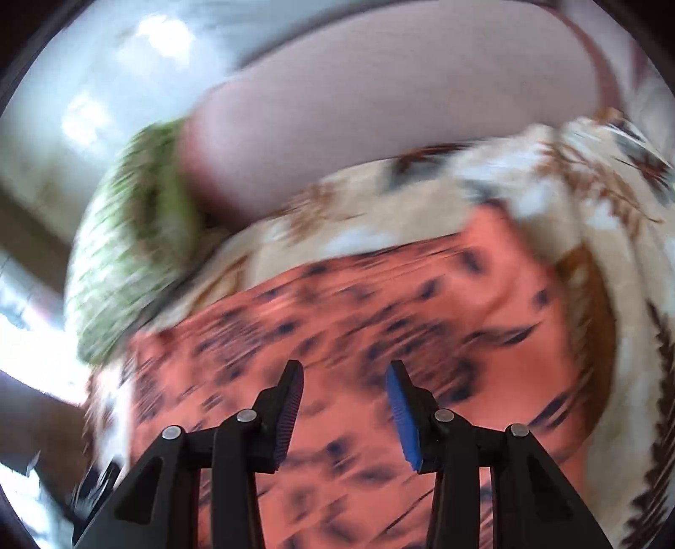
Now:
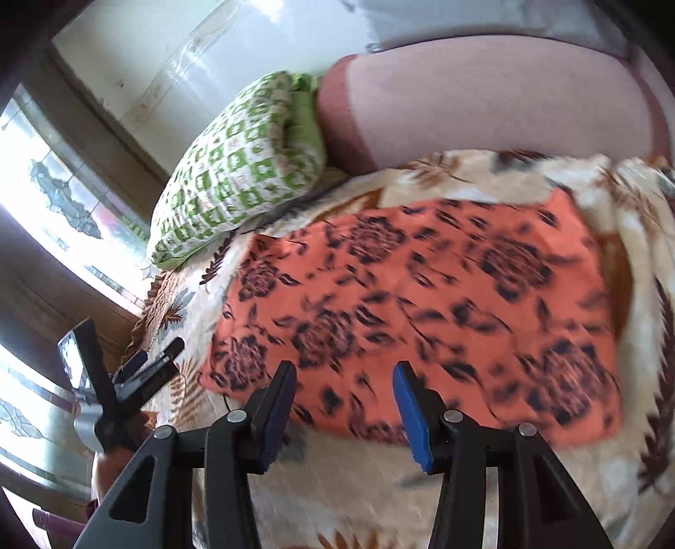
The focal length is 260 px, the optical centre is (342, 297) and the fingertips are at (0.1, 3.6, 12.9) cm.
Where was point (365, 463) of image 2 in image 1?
out of view
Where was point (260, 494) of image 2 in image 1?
out of view
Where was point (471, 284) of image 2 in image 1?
[355, 411]
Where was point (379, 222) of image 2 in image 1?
[236, 316]
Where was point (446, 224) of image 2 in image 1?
[312, 309]
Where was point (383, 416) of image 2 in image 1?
out of view
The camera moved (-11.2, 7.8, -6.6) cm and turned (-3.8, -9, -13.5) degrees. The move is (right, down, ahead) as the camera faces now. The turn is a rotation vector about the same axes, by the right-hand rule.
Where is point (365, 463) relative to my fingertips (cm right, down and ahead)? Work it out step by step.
Same point in image 1: out of view, so can't triangulate
Depth ~ 19.9 cm
Right of the camera ~ 2.1 cm
Down from the camera ~ 15.0 cm
From the fingertips = (right, down, depth) - fingertips = (2.1, 15.0, 19.9) - (0.1, 3.6, 12.9) = (2.0, 11.4, 7.0) cm
Would the fingertips close on that exact spot? no
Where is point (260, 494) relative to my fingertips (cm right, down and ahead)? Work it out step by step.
Same point in image 1: out of view, so can't triangulate
Depth ~ 21.4 cm
Right of the camera ~ -9.0 cm
Down from the camera ~ 21.7 cm
From the fingertips = (right, down, depth) - fingertips = (-9.0, 21.7, 21.4) - (0.1, 3.6, 12.9) = (-9.1, 18.1, 8.5) cm
Would the fingertips close on that exact spot? no
